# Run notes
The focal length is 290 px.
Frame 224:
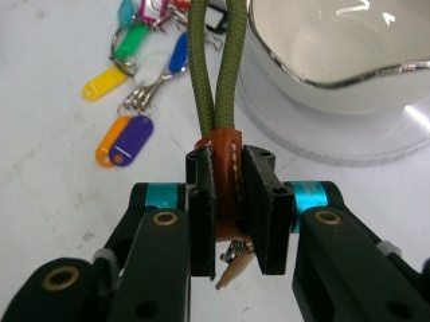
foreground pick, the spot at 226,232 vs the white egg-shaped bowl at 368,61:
the spot at 226,232
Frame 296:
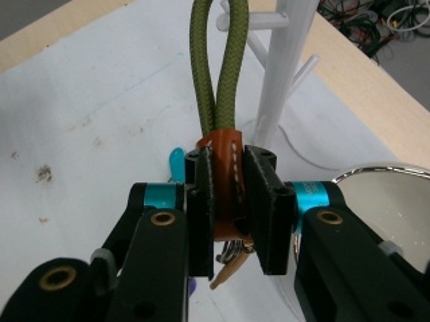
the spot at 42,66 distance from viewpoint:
0.389 meters
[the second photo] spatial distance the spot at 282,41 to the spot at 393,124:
0.245 meters
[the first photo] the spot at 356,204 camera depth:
0.206 meters
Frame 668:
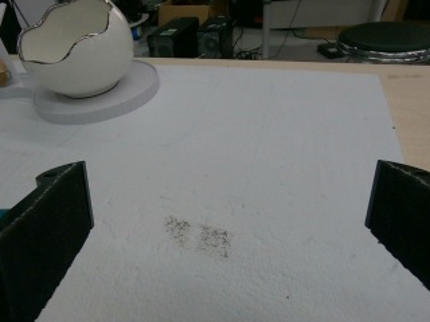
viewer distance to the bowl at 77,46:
0.294 meters
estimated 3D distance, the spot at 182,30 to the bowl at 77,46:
1.485 meters
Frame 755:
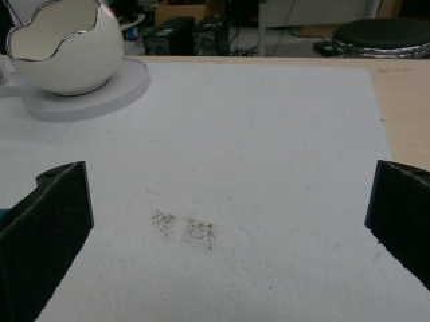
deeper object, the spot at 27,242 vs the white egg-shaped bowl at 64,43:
the white egg-shaped bowl at 64,43
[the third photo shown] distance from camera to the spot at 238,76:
0.399 meters
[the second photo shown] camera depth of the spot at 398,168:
0.211 meters
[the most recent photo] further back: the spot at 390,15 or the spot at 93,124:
the spot at 390,15
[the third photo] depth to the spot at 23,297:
0.058 meters
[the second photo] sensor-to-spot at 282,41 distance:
0.173 meters
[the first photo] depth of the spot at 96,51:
0.276 meters
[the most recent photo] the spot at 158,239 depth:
0.198 meters
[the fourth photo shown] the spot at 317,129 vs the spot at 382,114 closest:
the spot at 317,129
